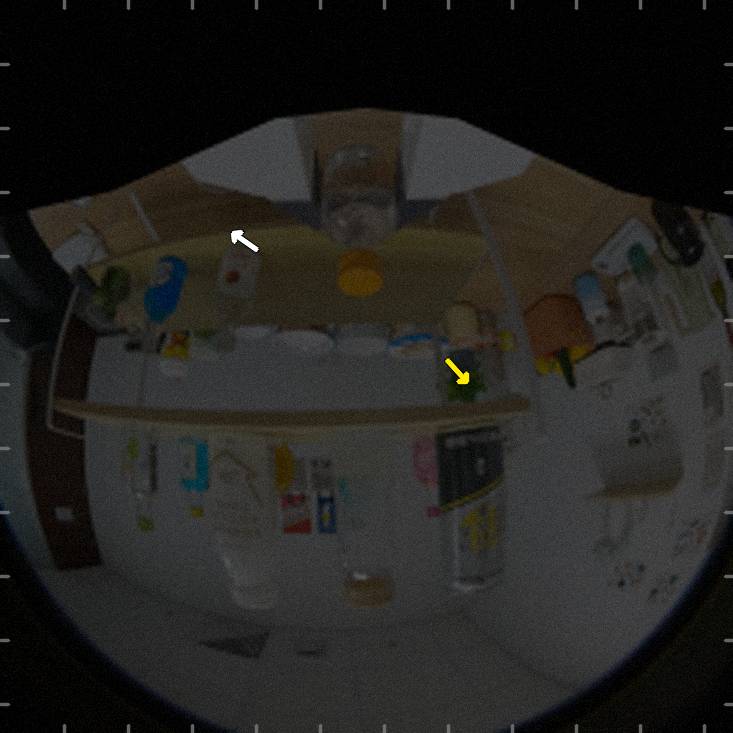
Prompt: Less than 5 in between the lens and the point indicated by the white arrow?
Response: No

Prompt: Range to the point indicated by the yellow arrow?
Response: ~55.0 in

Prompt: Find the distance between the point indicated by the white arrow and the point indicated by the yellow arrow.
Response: ~53.2 in

